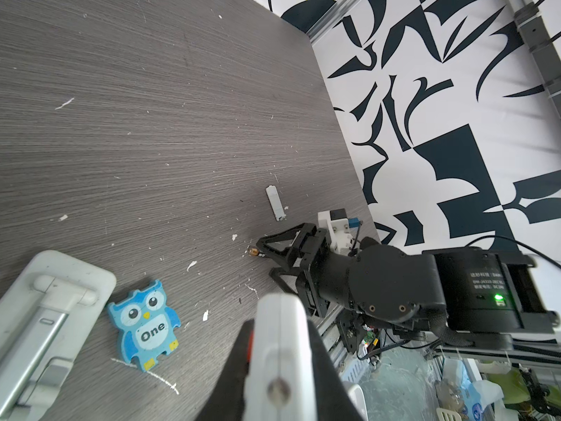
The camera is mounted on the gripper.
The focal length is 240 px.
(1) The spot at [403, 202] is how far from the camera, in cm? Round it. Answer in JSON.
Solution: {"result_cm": 74}
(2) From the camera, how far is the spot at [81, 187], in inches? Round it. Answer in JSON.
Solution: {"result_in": 9}
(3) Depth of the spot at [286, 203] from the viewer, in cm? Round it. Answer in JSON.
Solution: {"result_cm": 46}
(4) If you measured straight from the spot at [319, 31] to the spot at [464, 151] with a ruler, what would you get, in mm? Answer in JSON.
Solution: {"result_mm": 566}
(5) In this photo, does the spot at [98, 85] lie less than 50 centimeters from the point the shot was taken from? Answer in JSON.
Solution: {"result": true}
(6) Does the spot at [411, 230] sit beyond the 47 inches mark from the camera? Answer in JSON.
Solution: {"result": false}
